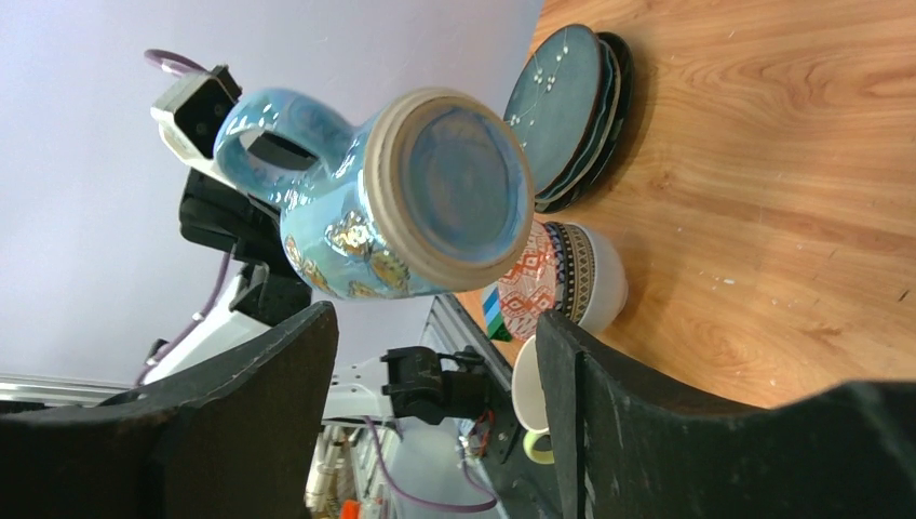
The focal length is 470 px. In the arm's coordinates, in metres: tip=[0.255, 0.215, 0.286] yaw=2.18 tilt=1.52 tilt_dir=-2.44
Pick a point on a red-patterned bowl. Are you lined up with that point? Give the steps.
Red-patterned bowl: pixel (528, 290)
Where the gripper would land if lowered vertically: (897, 413)
Error right in the image ~ -0.192 m
Error up in the image ~ 0.150 m
Image right, in the arm's axes = (cos(yaw), sin(yaw)) = (cos(2.18), sin(2.18)) = (-0.572, 0.820)
Image up, in the arm's axes = (-sin(yaw), cos(yaw)) = (-0.820, -0.572)
Move = error right * image right + error up * image up = -0.192 * (-0.572, 0.820) + 0.150 * (-0.820, -0.572) = (-0.013, -0.243) m
New position = tip + move = (0.255, 0.215) + (-0.013, -0.243) = (0.242, -0.028) m
Length of the move = sqrt((-0.013)**2 + (-0.243)**2) = 0.243 m
Lined up (within 0.02 m)? 0.243 >= 0.02, so no
